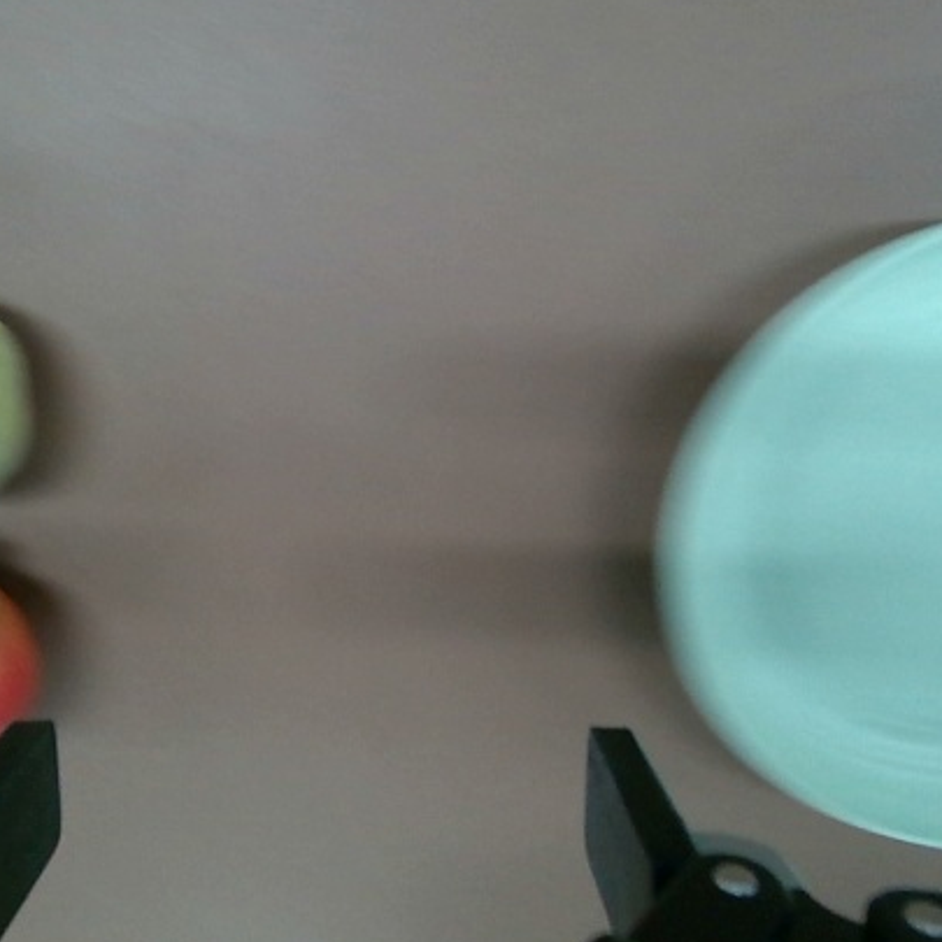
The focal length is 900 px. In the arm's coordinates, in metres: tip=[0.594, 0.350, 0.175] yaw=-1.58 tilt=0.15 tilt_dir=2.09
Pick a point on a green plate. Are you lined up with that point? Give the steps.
Green plate: pixel (891, 533)
Going straight down, the gripper lands at: (419, 486)
Gap right in the picture ≈ 0.168 m
Gap up in the picture ≈ -0.010 m
Picture right, in the arm's axes = (cos(yaw), sin(yaw)) = (cos(-1.58), sin(-1.58)) = (-0.009, -1.000)
Picture up, in the arm's axes = (-sin(yaw), cos(yaw)) = (1.000, -0.009)
Move = gap right × picture right + gap up × picture up = 0.168 × (-0.009, -1.000) + (-0.010) × (1.000, -0.009) = (-0.012, -0.168) m
Target = tip + move = (0.594, 0.350) + (-0.012, -0.168) = (0.582, 0.182) m
Distance to move = √((-0.012)² + (-0.168)²) = 0.168 m
Lined up (within 0.02 m)? 0.168 ≥ 0.02, so no
